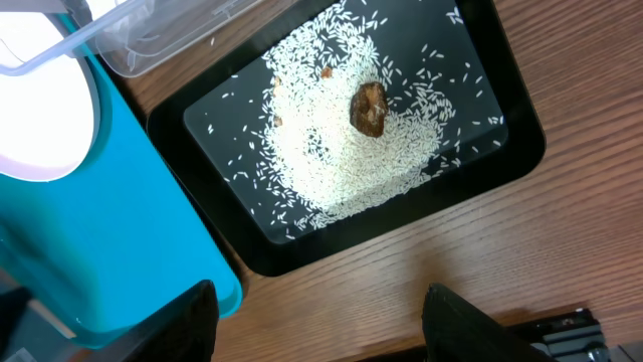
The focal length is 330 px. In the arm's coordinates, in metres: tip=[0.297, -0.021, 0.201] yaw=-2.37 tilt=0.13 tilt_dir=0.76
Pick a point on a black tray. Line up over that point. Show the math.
Black tray: pixel (273, 255)
Spot straight below the gripper: (351, 126)
Gap right in the image ≈ -0.073 m
Gap up in the image ≈ -0.141 m
Image right, in the arm's axes = (cos(yaw), sin(yaw)) = (cos(-2.37), sin(-2.37)) = (-0.717, -0.697)
Image up, in the arm's axes = (-sin(yaw), cos(yaw)) = (0.697, -0.717)
Move = gap right · image right + gap up · image up = -0.073 · (-0.717, -0.697) + (-0.141) · (0.697, -0.717) = (-0.046, 0.152) m
Target = tip + move = (0.297, -0.021) + (-0.046, 0.152) = (0.251, 0.131) m
Distance to move = √((-0.046)² + 0.152²) = 0.159 m
Lined up before moving (within 0.02 m)? 0.159 ≥ 0.02, so no
